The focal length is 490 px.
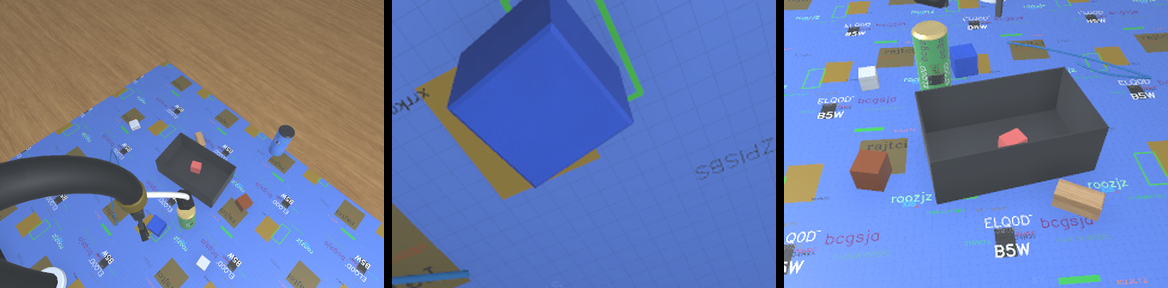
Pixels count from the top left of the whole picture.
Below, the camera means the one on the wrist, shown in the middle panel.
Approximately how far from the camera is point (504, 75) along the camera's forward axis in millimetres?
152

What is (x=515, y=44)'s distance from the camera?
0.505 ft

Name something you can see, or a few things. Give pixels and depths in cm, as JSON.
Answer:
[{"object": "cube", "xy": [539, 87], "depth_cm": 15.5}]

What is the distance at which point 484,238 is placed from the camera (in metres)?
0.249

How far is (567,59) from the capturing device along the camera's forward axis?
151 millimetres

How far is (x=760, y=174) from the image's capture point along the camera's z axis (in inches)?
9.39
